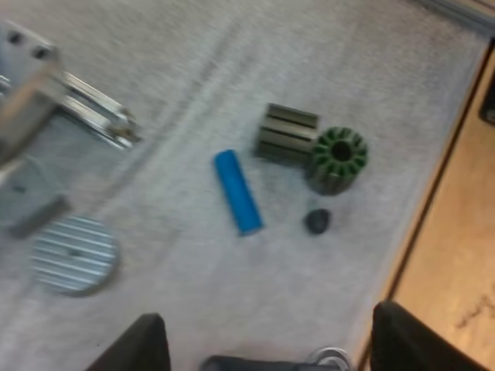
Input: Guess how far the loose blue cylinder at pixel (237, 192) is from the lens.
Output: It's roughly 13.4 in from the lens.
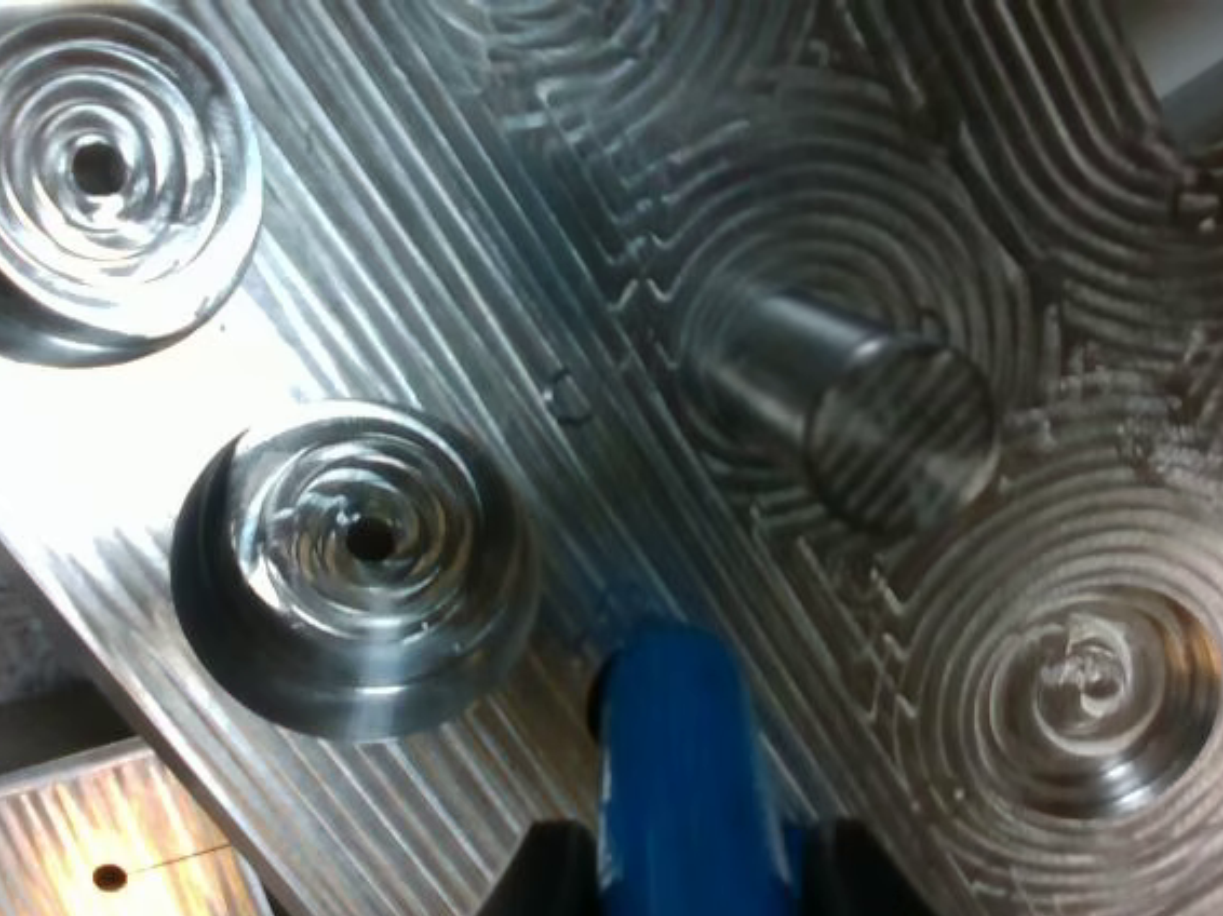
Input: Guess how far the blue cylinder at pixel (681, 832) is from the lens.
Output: It's roughly 4.2 in from the lens.
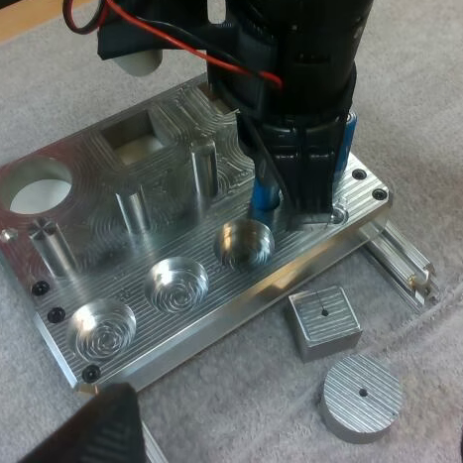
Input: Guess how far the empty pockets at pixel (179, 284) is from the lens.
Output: It's roughly 15.1 in from the lens.
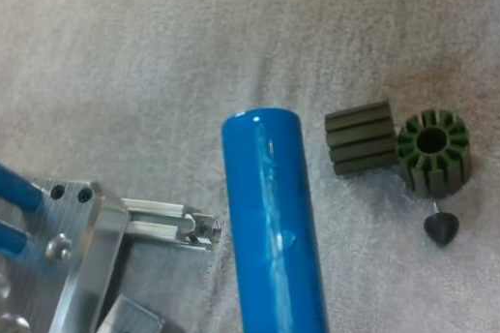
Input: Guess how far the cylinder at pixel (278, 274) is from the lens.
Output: It's roughly 4.0 in from the lens.
